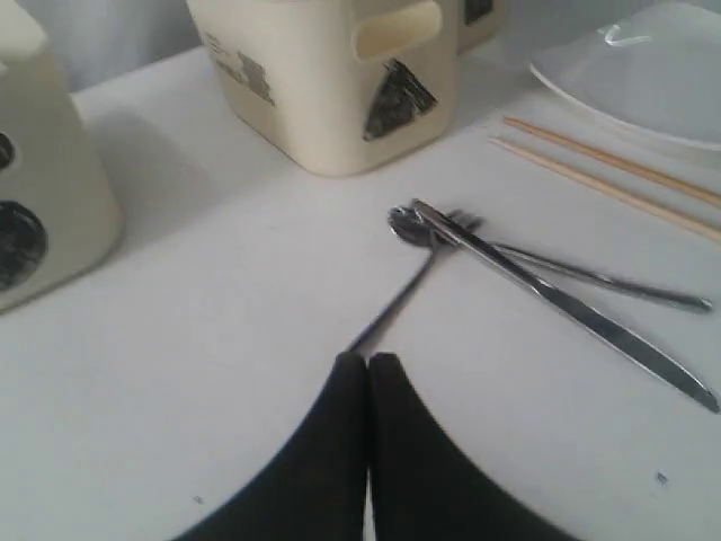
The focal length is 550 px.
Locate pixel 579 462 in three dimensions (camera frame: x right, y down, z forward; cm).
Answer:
(10.1, 9.9, 25.5)

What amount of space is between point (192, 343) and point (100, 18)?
1.750 feet

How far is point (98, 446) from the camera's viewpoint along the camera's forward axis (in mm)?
290

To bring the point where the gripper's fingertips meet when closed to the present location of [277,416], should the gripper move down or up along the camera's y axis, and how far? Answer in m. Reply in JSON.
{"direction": "down", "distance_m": 0.058}

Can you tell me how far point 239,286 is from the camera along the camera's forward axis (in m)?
0.372

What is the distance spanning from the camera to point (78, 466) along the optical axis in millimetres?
283

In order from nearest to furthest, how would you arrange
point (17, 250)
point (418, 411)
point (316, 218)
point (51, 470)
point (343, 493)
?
1. point (343, 493)
2. point (418, 411)
3. point (51, 470)
4. point (17, 250)
5. point (316, 218)

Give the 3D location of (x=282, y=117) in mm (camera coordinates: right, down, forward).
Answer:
(-61, -102, 442)

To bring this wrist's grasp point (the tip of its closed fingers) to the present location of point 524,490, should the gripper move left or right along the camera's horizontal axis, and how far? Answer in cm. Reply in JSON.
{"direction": "right", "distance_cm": 7.2}

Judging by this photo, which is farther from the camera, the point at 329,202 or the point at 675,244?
the point at 329,202

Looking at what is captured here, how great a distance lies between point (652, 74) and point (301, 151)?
33.4 centimetres

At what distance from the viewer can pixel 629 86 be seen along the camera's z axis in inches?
20.00

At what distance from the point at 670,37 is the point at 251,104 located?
42.3 centimetres

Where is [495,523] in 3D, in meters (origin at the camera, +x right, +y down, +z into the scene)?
(0.015, 0.030, 0.061)

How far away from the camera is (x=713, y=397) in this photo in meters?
0.273

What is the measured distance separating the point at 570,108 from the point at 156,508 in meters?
0.448

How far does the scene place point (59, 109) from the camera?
1.127 feet

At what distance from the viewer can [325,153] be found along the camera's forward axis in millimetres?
439

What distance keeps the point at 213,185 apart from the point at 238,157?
1.78 inches

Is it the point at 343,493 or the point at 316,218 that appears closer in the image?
the point at 343,493

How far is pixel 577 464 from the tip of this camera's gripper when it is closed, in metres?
0.180

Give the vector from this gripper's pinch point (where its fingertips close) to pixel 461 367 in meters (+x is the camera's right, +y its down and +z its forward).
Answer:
(0.054, 0.035, 0.183)

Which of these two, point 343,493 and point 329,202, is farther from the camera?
point 329,202

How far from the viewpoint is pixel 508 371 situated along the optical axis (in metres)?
0.297

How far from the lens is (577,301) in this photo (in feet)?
1.066

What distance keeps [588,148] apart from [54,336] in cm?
41.1

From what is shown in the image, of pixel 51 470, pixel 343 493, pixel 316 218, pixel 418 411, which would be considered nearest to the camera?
pixel 343 493
